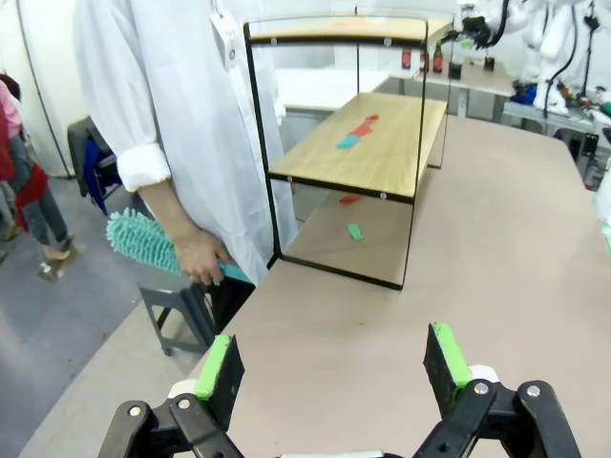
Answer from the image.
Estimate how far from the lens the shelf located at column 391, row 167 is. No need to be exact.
0.45 metres.
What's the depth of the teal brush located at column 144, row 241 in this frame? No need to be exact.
0.70 metres.
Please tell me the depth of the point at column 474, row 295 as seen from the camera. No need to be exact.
0.47 metres.
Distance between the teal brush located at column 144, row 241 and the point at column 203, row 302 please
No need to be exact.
0.56 metres.
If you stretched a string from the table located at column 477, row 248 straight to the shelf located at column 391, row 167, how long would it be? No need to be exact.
0.23 metres.
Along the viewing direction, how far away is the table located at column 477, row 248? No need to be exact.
0.55 metres.
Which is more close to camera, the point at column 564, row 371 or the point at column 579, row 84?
The point at column 564, row 371.
